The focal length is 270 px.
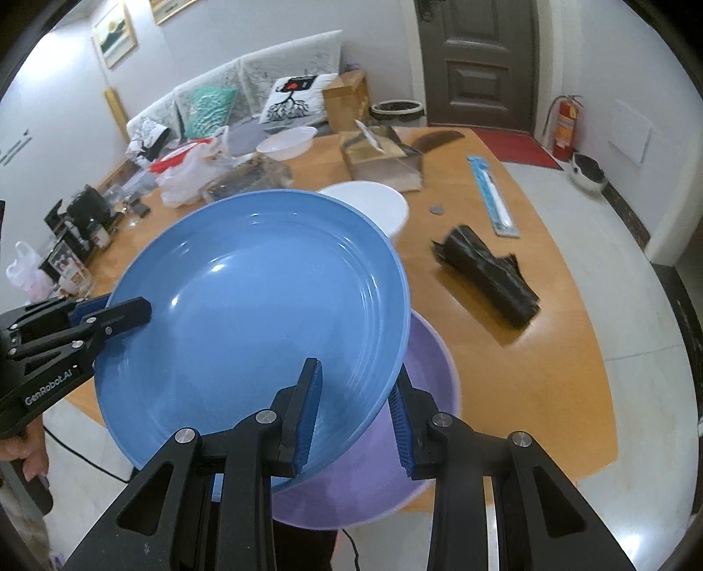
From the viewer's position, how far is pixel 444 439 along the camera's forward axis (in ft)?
0.221

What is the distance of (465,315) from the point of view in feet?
0.806

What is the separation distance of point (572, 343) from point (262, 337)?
0.278 meters

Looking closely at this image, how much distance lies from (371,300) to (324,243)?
0.172 ft

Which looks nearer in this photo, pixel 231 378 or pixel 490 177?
pixel 231 378

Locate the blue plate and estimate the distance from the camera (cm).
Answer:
[255,307], 16.2 cm

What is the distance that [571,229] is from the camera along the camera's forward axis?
0.913 m

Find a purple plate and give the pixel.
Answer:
(395,460)

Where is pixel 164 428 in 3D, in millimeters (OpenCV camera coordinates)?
(-108, 77, 117)

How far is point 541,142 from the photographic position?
140.7 centimetres

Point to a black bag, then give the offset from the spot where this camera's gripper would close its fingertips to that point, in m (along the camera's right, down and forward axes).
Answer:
(488, 272), offset (0.129, -0.060, 0.102)

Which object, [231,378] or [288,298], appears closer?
[231,378]

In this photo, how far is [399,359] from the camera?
0.110 m

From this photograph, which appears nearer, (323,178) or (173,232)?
(173,232)

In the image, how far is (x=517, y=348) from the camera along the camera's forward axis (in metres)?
0.213

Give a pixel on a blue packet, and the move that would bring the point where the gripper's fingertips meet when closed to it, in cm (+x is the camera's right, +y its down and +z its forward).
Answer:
[491, 193], offset (21.2, -19.4, 21.7)

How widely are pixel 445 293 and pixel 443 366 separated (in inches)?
3.74

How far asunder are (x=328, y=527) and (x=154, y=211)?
790mm

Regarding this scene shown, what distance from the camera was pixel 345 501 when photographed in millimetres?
156

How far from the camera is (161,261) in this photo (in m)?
0.170

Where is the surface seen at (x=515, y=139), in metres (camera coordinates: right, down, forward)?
(1.226, -1.169, 1.474)
